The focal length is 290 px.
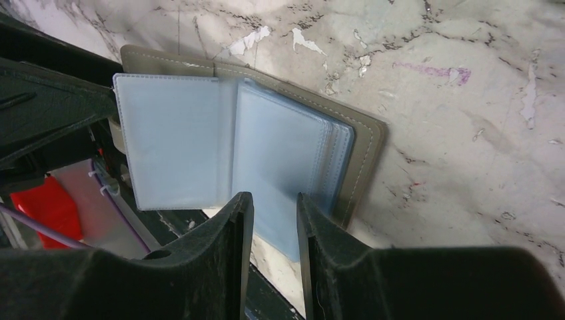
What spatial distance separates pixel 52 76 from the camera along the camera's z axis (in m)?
0.140

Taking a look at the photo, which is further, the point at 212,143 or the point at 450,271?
the point at 212,143

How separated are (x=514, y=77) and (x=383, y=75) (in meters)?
0.042

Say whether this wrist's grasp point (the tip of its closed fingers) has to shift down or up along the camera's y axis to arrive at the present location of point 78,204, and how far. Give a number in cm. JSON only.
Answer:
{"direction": "down", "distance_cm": 7.2}

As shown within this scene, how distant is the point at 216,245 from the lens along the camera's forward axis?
0.266ft

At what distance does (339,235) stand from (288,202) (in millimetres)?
75

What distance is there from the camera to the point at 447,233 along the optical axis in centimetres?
12.1

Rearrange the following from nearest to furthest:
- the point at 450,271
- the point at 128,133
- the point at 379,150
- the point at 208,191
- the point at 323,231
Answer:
the point at 450,271, the point at 323,231, the point at 379,150, the point at 128,133, the point at 208,191

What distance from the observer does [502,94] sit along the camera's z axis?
0.093 meters

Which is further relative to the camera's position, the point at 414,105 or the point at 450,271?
the point at 414,105

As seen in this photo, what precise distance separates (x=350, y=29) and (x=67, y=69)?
0.159 meters

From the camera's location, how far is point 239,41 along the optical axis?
157 mm

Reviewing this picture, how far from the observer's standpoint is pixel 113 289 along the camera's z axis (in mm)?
36

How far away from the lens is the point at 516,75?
89 mm

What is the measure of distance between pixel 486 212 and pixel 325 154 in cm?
6.8

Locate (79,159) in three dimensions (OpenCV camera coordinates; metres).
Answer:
(-0.242, -0.002, 0.338)

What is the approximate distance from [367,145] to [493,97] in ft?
0.158

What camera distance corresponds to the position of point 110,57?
26.5cm

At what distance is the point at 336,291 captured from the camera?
50 millimetres

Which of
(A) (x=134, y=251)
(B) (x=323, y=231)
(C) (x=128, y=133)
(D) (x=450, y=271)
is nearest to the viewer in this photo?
(D) (x=450, y=271)

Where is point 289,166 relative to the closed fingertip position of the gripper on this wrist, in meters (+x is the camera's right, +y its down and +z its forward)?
(0.008, -0.016, 0.003)

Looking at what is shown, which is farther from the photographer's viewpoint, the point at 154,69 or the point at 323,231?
the point at 154,69

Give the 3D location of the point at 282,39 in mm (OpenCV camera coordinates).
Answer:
(-1, -59, 139)

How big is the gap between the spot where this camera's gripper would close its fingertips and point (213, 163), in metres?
0.052

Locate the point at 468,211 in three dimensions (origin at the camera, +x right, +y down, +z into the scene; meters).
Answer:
(0.073, 0.020, 0.113)

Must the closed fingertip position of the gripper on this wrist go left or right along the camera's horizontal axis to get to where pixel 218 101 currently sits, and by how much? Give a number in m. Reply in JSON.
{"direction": "left", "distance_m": 0.031}

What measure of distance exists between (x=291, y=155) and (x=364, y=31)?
0.066 m
